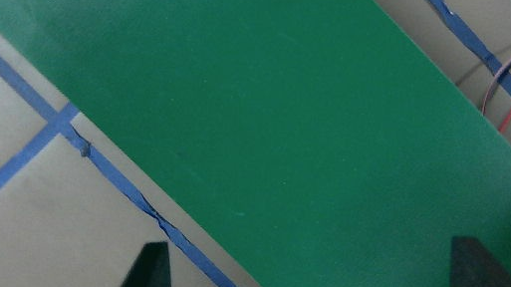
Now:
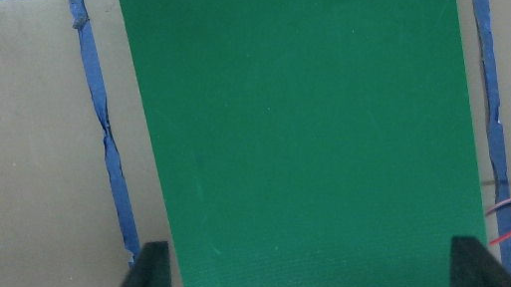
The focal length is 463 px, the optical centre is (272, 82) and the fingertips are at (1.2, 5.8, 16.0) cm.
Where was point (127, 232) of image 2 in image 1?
[223, 284]
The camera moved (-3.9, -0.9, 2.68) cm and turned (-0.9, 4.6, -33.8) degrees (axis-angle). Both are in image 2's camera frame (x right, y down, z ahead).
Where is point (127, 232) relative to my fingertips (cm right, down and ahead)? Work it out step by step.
In image 1: (223, 284)
Lens distortion: small
With the camera's turn undone = (223, 284) rotated by (0.9, -4.6, 33.8) degrees = (83, 207)
Parallax in x = 83 - 127 = -44 px
Pixels from centre = 83 - 272 = -189 px
Depth = (focal length × move right - pixels from centre × move ahead) / parallax = (463 × (-3.9) - (-189) × 2.68) / (-44) = (-1805.7 - (-506.52)) / (-44) = -1299.18 / (-44) = 29.5 cm
Right of the camera = (x - centre x) × depth / focal length = (127 - 272) × 29.5 / 463 = -9.2 cm
Down from the camera = (y - centre y) × depth / focal length = (232 - 82) × 29.5 / 463 = 9.6 cm
From the fingertips = (right, down, depth) - fingertips = (-9.2, 9.6, 29.5) - (1.2, 5.8, 16.0) = (-10.4, 3.8, 13.5) cm
Between the fingers? no
